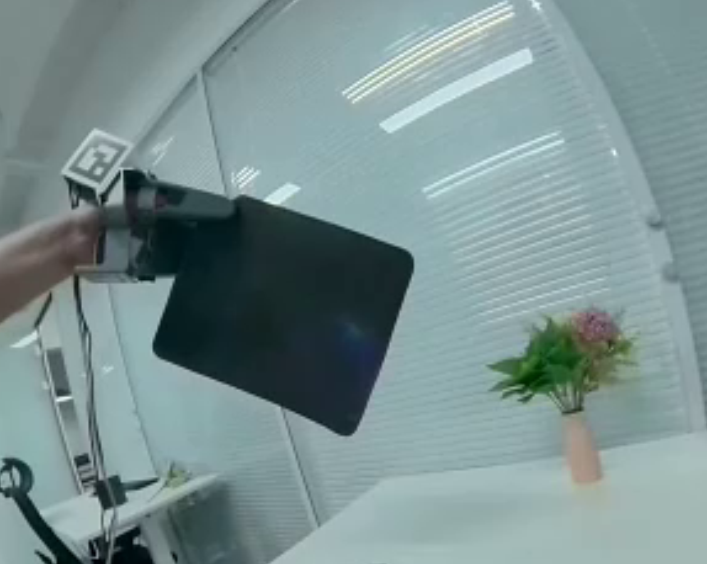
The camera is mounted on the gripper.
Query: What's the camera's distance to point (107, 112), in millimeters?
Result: Around 2069 millimeters.
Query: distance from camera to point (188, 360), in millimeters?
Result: Around 377 millimeters.
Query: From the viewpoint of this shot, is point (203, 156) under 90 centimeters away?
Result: No.
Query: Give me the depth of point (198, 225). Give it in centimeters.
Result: Around 42.4 centimeters.
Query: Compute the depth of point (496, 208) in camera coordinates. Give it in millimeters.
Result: Around 838 millimeters.
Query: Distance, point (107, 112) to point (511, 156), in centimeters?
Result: Around 233.9 centimeters.
